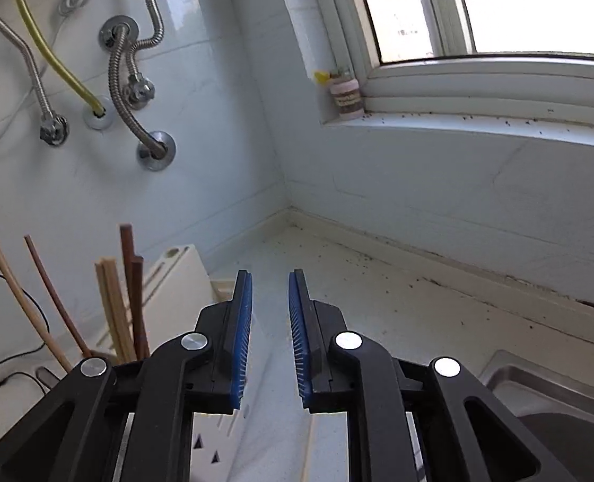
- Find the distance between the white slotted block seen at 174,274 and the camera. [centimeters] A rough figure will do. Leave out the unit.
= 30
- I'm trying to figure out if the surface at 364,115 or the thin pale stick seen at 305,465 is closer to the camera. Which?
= thin pale stick seen at 305,465
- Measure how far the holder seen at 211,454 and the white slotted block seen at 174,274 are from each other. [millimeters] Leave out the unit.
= 177
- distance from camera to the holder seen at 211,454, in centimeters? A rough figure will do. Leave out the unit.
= 24
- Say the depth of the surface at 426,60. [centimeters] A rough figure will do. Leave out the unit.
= 37
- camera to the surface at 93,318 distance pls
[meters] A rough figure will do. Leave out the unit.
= 0.48
